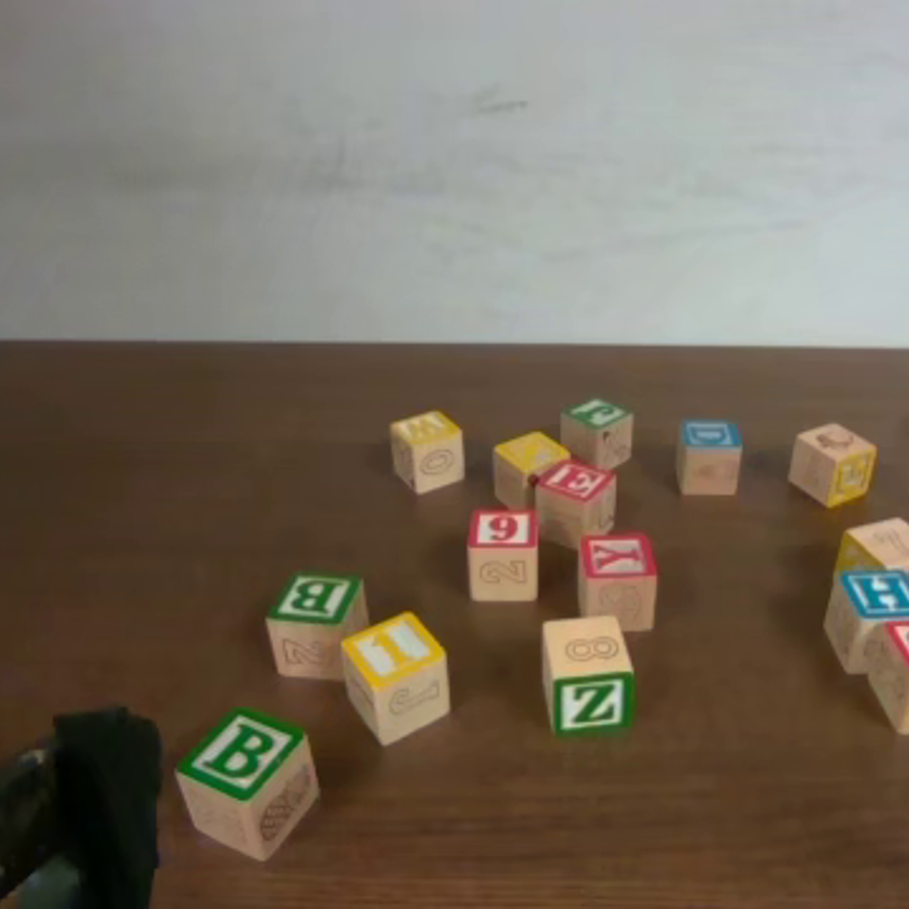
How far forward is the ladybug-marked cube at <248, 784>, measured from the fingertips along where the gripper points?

11.0 cm

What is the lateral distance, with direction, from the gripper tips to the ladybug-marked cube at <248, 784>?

left by 9.6 cm

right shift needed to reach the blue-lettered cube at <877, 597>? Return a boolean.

true

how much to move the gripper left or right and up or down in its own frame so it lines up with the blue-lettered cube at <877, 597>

right by 12.8 cm, down by 12.4 cm

